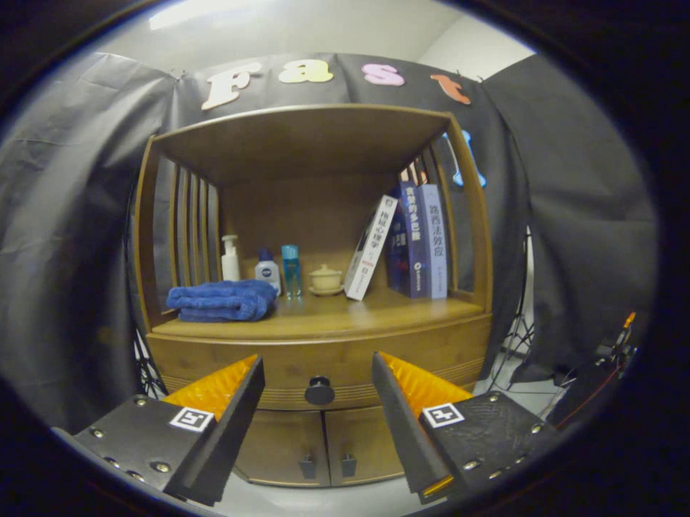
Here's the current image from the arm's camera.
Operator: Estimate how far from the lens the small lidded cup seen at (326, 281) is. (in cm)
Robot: ~53.1 cm
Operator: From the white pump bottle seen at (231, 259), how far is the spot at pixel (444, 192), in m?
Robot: ~0.513 m
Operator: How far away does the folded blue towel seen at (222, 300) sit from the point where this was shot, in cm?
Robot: ~32.4 cm
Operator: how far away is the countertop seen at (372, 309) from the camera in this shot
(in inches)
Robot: ~15.5 in
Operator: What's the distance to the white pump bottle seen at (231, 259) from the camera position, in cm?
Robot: ~53.3 cm
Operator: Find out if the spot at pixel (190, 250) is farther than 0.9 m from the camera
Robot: No
